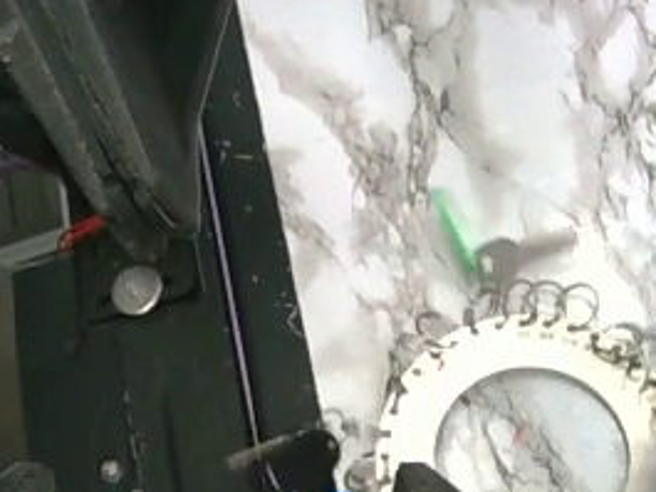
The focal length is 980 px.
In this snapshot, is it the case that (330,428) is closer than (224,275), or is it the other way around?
(330,428)

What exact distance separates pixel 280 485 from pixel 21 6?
365mm

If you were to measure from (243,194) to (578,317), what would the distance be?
0.196 metres

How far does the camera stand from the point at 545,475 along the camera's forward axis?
44.5cm

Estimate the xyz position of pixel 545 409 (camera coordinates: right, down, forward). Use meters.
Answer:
(0.102, 0.077, 0.459)

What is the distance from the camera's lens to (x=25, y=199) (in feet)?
1.910

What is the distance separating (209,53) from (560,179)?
0.355 meters

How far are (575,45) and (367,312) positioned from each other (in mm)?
182

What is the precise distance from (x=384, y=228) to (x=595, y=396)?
139 millimetres

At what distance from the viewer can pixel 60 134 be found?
5.62 inches

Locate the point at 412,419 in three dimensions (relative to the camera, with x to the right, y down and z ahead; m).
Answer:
(0.041, 0.085, 0.472)

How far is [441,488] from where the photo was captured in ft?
0.413

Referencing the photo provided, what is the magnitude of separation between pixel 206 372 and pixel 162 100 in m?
0.363

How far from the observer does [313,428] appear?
48.3cm

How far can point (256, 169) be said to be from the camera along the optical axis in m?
0.557

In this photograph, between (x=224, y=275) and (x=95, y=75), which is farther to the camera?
(x=224, y=275)

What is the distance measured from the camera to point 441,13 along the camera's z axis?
1.868ft

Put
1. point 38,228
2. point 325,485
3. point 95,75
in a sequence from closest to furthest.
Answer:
1. point 95,75
2. point 325,485
3. point 38,228

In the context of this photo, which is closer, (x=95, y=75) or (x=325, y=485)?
(x=95, y=75)

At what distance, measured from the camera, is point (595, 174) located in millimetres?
505

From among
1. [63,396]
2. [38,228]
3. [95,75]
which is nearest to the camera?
[95,75]

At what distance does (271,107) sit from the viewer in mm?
571

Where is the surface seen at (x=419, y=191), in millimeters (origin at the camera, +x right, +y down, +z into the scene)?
(47, -28, 525)
